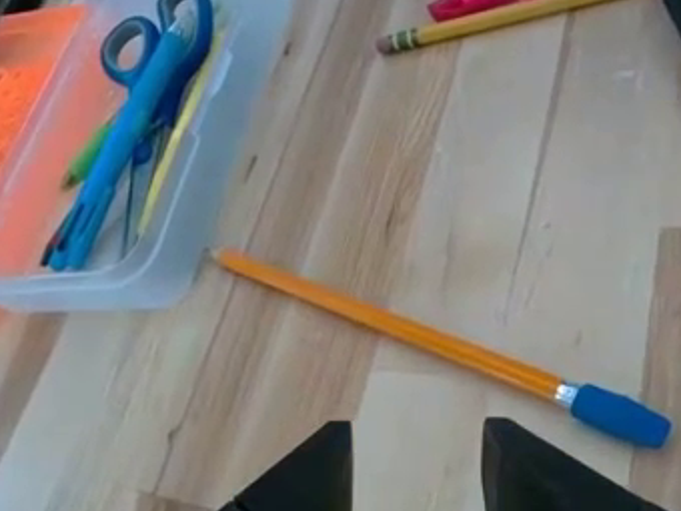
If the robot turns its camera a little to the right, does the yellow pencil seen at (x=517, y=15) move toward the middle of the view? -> yes
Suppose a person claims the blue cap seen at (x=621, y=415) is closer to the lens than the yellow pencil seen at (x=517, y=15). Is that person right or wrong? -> right
